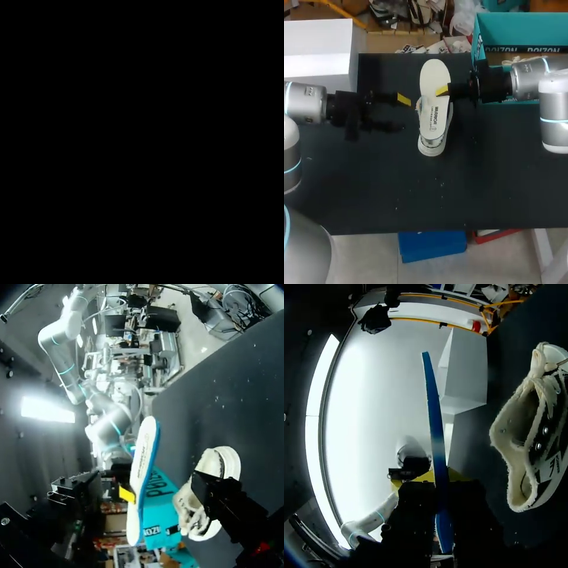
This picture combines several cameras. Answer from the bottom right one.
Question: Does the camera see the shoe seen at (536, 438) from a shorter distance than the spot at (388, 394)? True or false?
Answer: true

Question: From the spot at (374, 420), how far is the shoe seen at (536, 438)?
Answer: About 1706 millimeters, straight-line.

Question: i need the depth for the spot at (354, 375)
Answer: Looks like 1538 millimeters.

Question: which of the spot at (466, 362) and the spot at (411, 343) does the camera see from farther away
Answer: Looks like the spot at (411, 343).

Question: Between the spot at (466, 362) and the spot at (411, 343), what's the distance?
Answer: Close to 1597 millimeters.

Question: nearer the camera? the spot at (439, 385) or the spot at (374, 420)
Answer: The spot at (439, 385) is the nearer one.

